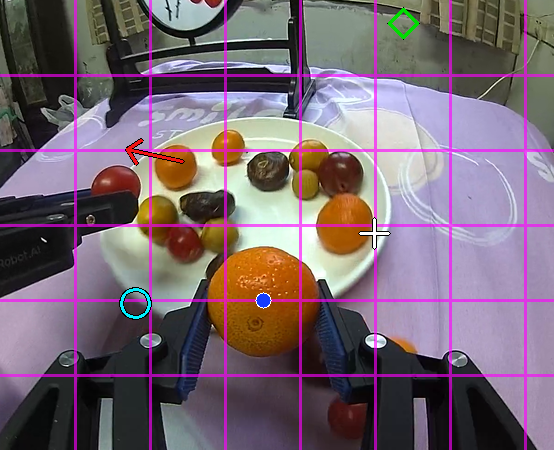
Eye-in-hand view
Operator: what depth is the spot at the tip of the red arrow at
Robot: Maybe 355 mm.
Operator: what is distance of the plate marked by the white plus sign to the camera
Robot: Depth: 202 mm.
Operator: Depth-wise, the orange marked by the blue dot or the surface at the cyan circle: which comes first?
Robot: The orange marked by the blue dot sits closer.
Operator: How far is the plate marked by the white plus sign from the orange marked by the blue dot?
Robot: About 135 mm apart.
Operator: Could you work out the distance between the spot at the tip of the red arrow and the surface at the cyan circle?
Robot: I'd say 250 mm.
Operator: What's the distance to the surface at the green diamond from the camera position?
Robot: About 695 mm.
